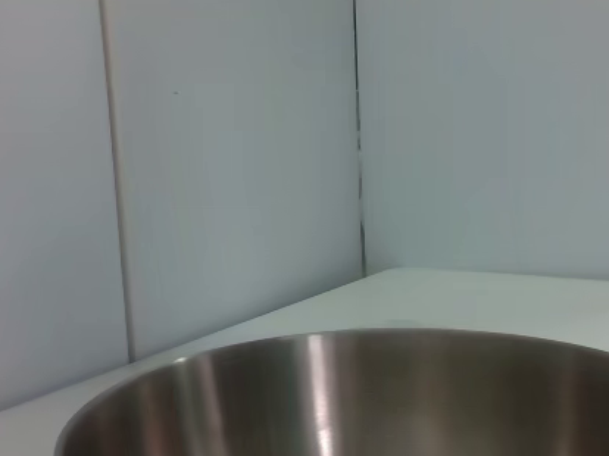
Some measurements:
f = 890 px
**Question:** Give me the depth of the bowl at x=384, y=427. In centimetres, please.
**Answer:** Approximately 40.3 cm.

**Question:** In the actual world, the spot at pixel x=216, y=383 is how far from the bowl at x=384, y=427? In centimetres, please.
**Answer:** They're about 7.9 cm apart.

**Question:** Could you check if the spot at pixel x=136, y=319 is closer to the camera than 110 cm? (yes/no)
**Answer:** yes

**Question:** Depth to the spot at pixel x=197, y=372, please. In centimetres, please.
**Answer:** That's 37.9 cm.

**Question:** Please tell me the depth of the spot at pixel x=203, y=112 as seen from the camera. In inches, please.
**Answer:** It's 29.6 in away.

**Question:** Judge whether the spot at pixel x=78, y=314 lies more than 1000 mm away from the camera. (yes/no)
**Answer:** no

